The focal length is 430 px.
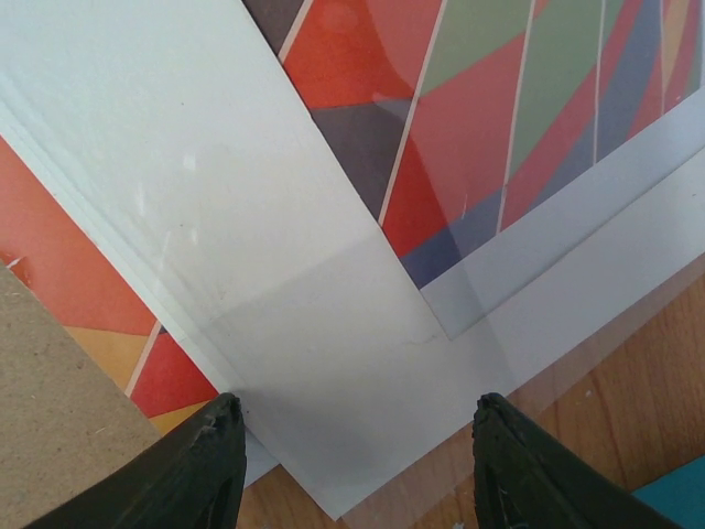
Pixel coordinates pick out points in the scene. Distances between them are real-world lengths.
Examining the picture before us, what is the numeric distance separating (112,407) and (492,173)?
0.104 metres

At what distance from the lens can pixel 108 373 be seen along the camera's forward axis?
0.092 m

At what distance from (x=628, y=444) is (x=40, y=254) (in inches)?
6.65

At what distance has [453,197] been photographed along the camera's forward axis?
0.347 ft

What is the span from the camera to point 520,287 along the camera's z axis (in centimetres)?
11.5

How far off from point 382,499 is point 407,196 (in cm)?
8.1

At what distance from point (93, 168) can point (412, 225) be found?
0.227 ft

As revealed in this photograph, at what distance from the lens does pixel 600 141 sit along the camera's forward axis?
11.4cm

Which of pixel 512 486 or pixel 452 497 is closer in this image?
pixel 512 486

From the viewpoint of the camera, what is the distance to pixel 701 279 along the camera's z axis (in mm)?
131

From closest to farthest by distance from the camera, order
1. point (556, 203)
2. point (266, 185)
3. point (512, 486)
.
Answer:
point (512, 486) → point (266, 185) → point (556, 203)

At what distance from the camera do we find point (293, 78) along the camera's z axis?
91mm

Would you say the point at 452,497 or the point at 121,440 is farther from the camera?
the point at 452,497

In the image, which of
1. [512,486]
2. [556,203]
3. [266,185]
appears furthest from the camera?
[556,203]

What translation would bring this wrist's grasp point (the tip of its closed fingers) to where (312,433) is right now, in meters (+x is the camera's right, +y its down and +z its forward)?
(-0.011, 0.010, 0.011)

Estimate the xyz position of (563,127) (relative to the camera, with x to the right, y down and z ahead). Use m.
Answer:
(0.055, -0.035, 0.111)

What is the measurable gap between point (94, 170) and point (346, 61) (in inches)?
2.23

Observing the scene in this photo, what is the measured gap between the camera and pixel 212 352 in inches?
3.79

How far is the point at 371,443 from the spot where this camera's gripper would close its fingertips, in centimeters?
2.1

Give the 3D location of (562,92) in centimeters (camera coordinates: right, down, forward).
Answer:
(5.3, -4.3, 10.9)

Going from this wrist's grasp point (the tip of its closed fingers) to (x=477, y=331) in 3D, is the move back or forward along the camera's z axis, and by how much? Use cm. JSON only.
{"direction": "forward", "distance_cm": 1.8}

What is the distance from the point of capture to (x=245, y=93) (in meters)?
0.089

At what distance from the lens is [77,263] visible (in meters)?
0.087

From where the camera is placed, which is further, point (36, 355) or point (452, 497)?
point (452, 497)

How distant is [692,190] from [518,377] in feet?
0.247

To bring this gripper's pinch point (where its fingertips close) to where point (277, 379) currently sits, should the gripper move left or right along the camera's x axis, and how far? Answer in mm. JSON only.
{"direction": "left", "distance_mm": 19}

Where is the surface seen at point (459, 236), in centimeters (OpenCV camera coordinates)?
(2.7, -0.7, 10.8)
